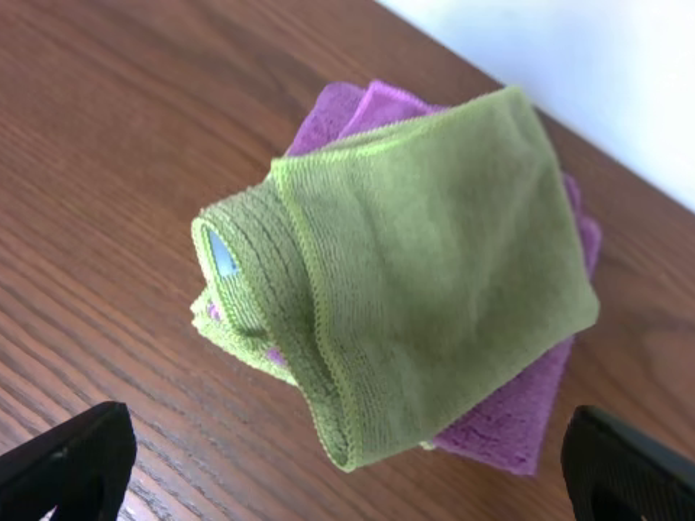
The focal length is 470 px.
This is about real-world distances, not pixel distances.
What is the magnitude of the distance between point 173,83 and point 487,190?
0.703 ft

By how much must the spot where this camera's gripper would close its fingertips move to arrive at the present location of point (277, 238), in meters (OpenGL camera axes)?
(-0.022, 0.041, -0.065)

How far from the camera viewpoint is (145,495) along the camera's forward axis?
241mm

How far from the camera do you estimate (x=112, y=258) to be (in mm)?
267

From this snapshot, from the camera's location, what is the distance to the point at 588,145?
0.338 meters

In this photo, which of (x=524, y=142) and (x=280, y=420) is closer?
(x=524, y=142)

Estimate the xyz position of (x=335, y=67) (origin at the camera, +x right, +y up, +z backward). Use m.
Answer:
(-0.009, 0.130, -0.317)

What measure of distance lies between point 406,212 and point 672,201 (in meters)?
0.263

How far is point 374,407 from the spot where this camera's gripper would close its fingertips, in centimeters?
7.6

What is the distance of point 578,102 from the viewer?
0.349 meters

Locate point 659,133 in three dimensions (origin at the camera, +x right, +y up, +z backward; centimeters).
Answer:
(22.4, 9.1, -33.7)

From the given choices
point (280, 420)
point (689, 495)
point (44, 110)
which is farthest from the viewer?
point (44, 110)

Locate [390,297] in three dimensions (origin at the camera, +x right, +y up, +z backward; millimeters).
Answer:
(16, -14, -174)

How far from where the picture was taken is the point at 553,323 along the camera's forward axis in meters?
0.201

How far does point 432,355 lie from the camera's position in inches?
7.11

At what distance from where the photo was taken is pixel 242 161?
0.291 m

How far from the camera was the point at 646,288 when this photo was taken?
1.030 feet

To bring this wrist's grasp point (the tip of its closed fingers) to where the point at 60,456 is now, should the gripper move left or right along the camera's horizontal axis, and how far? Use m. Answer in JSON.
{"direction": "left", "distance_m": 0.043}

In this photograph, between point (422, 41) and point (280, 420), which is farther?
point (422, 41)

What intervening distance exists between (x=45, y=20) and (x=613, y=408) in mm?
432

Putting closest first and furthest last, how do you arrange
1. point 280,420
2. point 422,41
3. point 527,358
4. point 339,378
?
1. point 339,378
2. point 527,358
3. point 280,420
4. point 422,41

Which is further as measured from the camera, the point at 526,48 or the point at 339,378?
the point at 526,48

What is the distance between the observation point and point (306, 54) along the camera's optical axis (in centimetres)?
31.6

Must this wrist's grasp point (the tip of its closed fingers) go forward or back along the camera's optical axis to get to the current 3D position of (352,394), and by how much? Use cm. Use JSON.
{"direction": "forward", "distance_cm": 7.0}

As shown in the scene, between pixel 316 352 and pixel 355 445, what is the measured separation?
0.035m

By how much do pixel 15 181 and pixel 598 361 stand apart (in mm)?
369

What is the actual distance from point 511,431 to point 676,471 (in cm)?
16.3
